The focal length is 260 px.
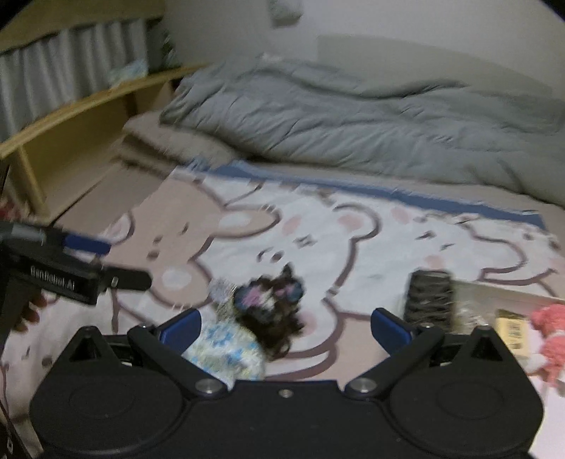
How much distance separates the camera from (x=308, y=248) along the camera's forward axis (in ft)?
1.393

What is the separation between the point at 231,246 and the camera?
0.448 meters

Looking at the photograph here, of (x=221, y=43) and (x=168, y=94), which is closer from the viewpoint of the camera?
(x=168, y=94)

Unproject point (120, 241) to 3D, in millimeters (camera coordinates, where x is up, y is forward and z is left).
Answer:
(8, 473, 353)

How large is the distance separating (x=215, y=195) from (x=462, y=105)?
0.884 metres

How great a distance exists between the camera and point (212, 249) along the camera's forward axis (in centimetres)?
44.7

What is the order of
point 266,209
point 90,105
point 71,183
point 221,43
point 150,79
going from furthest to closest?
point 221,43
point 150,79
point 71,183
point 90,105
point 266,209

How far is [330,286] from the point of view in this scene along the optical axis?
1.184 feet

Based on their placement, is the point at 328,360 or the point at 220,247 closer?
the point at 328,360

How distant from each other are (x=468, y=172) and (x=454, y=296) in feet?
1.610

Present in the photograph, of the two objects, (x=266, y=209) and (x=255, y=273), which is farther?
(x=266, y=209)

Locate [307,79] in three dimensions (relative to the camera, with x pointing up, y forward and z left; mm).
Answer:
(609, 823, -67)

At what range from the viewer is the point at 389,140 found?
62.6cm

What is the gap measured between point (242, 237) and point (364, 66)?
0.985 metres

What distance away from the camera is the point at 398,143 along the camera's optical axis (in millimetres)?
620

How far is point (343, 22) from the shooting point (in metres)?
0.815

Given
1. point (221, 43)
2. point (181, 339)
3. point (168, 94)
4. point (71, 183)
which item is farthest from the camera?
point (221, 43)

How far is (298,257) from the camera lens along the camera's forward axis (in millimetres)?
411

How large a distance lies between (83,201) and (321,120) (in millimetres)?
770

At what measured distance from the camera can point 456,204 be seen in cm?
49.9

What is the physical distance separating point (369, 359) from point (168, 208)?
0.508m

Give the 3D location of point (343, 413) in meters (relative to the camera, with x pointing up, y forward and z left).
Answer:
(-0.036, 0.047, -0.011)

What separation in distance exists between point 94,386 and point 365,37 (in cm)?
127.5
